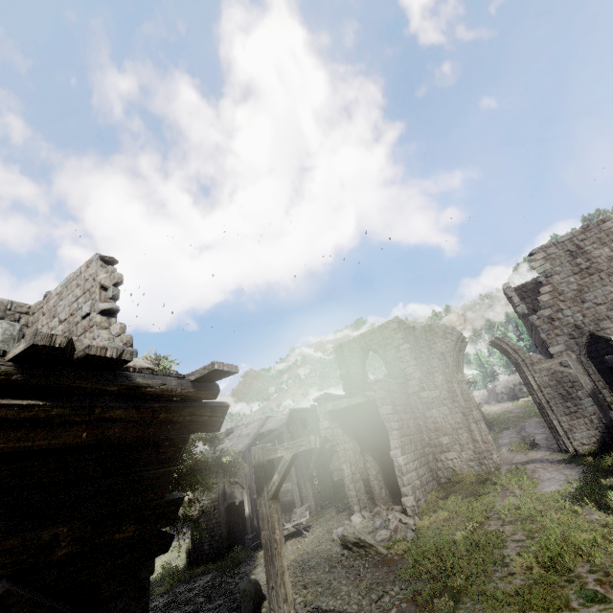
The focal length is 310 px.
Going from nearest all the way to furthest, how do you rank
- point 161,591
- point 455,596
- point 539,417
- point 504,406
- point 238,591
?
point 455,596, point 238,591, point 161,591, point 539,417, point 504,406

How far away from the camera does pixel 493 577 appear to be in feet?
26.5

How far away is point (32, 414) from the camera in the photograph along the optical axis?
115 inches

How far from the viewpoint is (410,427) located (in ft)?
60.0

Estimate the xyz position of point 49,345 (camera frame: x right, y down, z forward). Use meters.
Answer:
(-2.27, 0.34, 2.71)

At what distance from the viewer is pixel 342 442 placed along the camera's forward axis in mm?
17656

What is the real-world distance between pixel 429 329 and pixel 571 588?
15.6 m

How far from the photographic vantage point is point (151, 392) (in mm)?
3930

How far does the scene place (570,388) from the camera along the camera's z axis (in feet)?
53.9

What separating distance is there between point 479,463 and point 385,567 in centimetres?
1036

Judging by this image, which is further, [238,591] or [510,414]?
[510,414]

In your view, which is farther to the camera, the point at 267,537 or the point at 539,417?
the point at 539,417

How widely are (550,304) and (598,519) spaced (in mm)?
12231

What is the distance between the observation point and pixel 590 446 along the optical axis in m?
15.4

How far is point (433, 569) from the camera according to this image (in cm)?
946

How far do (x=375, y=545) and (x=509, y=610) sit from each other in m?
5.98

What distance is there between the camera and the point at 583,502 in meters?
10.2

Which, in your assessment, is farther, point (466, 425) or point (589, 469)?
point (466, 425)

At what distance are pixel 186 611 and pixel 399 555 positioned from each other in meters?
9.22

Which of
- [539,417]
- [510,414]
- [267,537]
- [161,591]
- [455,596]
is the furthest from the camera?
[510,414]

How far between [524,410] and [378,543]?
2821cm

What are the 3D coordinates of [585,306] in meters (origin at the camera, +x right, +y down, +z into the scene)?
(15.40, -0.03, 16.91)

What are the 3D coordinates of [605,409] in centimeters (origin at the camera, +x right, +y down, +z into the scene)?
(1175, 404, 1203)
